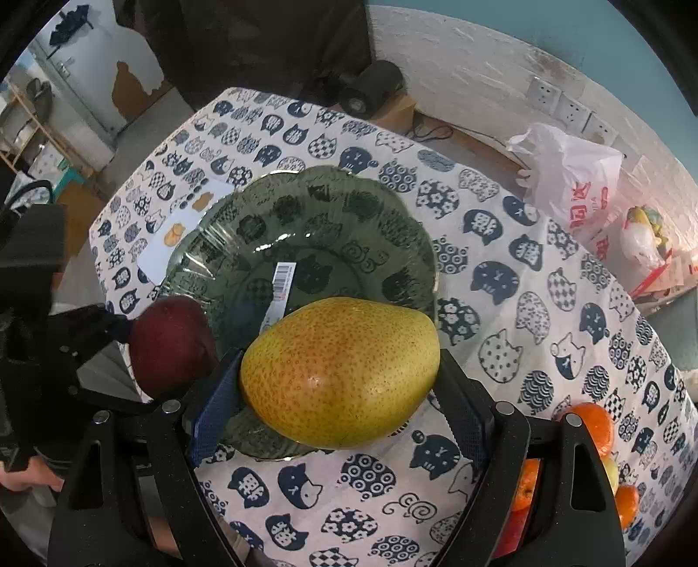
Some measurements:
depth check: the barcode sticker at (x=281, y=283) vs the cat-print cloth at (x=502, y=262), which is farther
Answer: the barcode sticker
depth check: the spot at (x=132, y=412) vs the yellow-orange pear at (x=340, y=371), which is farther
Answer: the spot at (x=132, y=412)
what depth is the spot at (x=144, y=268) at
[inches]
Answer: 11.3 in
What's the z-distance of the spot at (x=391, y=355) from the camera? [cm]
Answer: 8.3 cm
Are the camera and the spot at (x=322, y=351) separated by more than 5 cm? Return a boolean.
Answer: true
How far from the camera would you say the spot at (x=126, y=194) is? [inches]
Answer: 13.9 in
